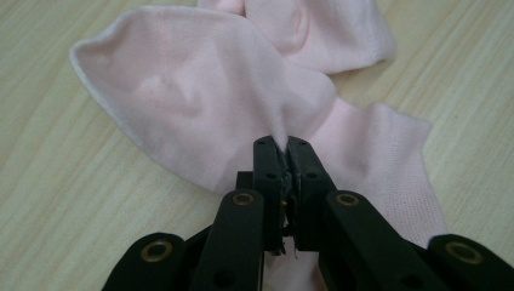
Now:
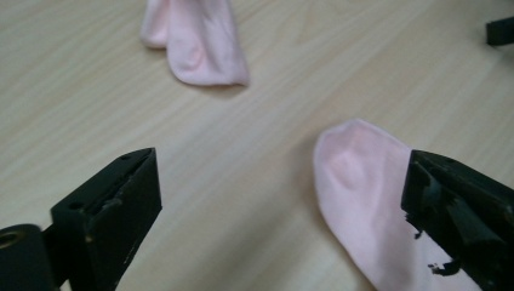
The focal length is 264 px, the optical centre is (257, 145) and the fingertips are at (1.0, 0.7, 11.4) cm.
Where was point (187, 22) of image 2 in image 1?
out of view
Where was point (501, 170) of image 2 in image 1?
out of view
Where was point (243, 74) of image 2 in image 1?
[392, 43]
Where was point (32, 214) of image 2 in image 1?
out of view
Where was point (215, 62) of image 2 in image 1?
[342, 29]
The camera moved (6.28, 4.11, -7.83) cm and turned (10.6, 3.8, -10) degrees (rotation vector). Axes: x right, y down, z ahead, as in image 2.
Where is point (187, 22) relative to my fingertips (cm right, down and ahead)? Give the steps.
Same point in image 1: out of view, so can't triangulate
Estimated depth ~ 21.5 cm
Right of the camera = (x - centre x) * depth / focal length = (187 - 257) * 21.5 / 264 = -5.7 cm
Down from the camera = (y - centre y) * depth / focal length = (22 - 145) * 21.5 / 264 = -10.0 cm
From the fingertips = (right, down, depth) - fingertips = (-5.7, -10.0, 21.5) - (1.0, 0.7, 11.4) = (-6.7, -10.7, 10.1) cm
Is that point where the fingertips would close? no
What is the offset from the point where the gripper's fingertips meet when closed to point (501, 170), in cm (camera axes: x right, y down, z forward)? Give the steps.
Same point in image 1: out of view, so can't triangulate
Estimated depth ~ 19.8 cm
Right of the camera ~ 18.5 cm
Down from the camera ~ 1.9 cm
From the fingertips = (right, down, depth) - fingertips = (18.5, 1.9, 19.8) - (1.0, 0.7, 11.4) = (17.5, 1.2, 8.4) cm
Is that point where the fingertips would close? no
